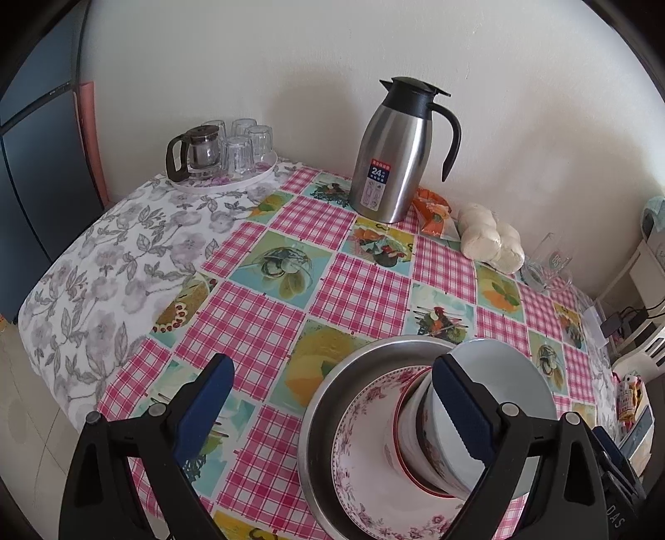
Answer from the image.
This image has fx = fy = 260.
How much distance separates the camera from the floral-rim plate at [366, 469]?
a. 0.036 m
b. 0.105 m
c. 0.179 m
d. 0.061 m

c

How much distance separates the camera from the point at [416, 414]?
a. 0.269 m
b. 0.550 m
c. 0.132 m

c

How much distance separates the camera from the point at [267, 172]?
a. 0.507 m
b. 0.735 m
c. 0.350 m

a

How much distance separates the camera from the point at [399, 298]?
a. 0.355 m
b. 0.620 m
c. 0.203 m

a

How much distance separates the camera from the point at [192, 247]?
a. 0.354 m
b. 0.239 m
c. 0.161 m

a

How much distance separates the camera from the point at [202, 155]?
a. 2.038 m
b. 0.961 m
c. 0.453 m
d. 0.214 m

c

